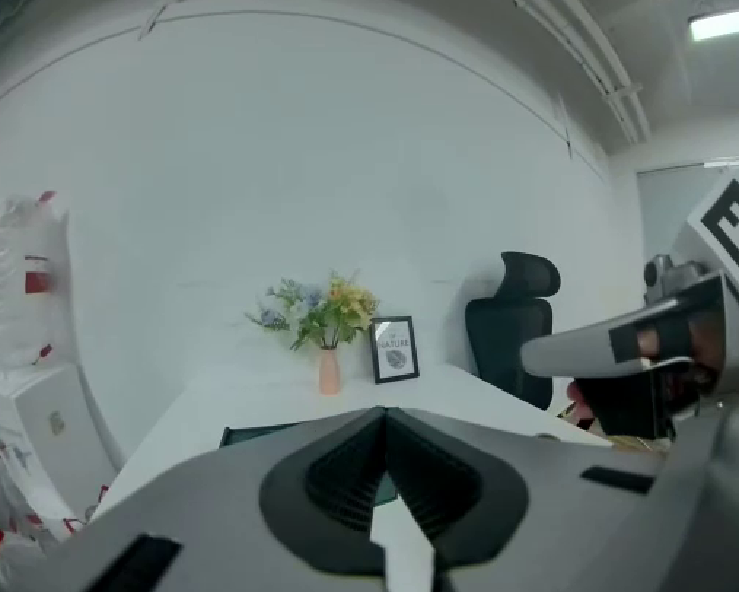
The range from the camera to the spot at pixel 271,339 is 59.7 centimetres.
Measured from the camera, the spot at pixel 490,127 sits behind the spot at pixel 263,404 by 33.1 centimetres.
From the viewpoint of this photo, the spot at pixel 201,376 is 52.9 centimetres away.
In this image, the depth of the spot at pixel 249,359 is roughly 57.7 centimetres.
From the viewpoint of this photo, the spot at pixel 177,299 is 50.2 centimetres away.
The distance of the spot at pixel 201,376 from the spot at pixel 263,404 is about 22.2 centimetres.
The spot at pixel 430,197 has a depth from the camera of 74.0 centimetres.
